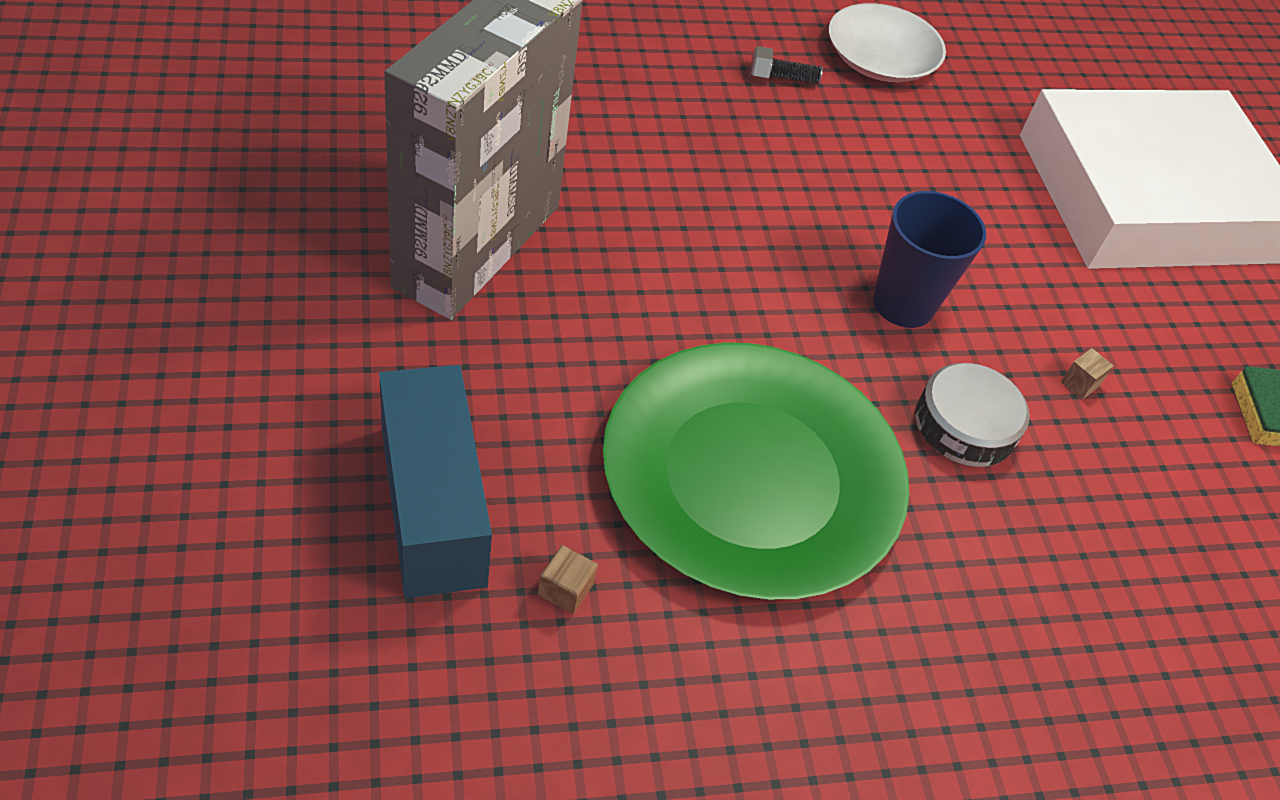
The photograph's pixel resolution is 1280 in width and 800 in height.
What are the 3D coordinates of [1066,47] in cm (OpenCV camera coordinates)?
(47.0, -38.9, 137.5)

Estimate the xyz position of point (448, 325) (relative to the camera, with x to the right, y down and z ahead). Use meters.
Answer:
(-0.155, -0.060, 1.011)

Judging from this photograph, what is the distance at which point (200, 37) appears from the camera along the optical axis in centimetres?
118.7

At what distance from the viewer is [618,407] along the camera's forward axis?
3.146ft

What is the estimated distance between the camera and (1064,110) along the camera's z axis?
1204 millimetres

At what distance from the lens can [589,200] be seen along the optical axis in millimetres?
1123

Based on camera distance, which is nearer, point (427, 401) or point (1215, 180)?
point (427, 401)

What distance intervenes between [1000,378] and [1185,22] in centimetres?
68.8

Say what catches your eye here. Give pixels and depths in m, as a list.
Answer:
- cup [920, 271]: 1.015 m
- box [476, 144]: 0.899 m

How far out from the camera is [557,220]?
110.2 centimetres

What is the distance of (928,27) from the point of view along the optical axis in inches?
51.86

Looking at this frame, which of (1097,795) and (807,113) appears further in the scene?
(807,113)

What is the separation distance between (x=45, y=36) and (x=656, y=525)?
753 mm

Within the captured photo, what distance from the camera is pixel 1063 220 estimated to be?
1193mm

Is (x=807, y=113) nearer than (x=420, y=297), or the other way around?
(x=420, y=297)

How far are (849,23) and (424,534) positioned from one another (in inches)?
31.23

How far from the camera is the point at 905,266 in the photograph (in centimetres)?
102.1

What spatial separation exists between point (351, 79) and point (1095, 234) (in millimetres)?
707
